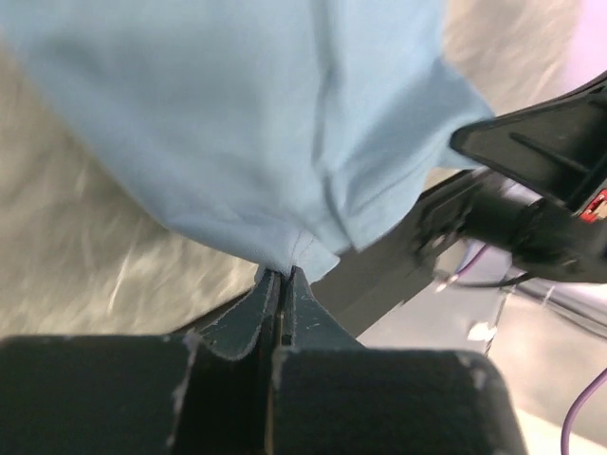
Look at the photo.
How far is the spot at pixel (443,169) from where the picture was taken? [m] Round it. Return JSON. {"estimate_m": 0.37}
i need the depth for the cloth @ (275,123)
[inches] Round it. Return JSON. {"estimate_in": 8}
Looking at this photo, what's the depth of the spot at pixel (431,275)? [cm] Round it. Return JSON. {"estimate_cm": 44}
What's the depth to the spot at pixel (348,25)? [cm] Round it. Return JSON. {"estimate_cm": 21}
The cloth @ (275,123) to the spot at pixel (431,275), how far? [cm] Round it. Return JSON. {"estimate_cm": 31}
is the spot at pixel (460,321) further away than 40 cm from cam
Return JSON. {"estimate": true}
